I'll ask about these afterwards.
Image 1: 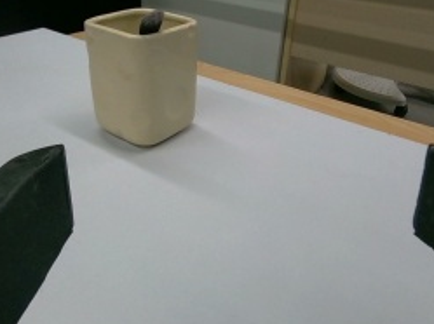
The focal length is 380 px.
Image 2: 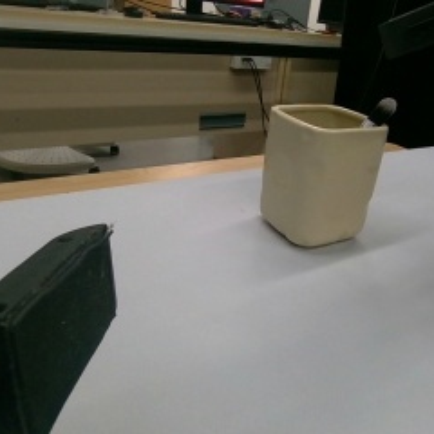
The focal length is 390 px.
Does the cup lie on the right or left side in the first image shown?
left
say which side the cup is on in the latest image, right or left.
right
